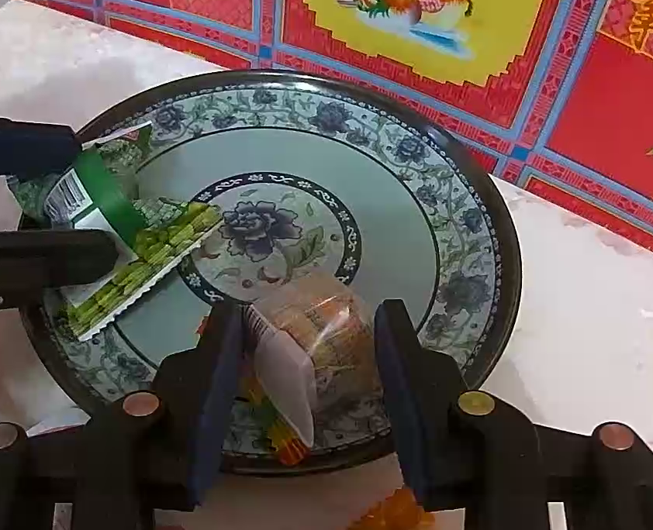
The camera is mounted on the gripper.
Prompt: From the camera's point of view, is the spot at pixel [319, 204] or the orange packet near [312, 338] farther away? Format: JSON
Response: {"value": "spot at pixel [319, 204]"}

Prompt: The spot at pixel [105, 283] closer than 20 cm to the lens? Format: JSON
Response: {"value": true}

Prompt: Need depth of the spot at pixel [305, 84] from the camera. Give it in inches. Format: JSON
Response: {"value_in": 8.4}

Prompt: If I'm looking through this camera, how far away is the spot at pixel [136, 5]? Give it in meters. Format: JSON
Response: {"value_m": 0.261}

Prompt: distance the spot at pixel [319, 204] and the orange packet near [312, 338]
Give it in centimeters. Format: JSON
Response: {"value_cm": 7.7}

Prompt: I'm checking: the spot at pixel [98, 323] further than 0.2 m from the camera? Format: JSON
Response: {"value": false}

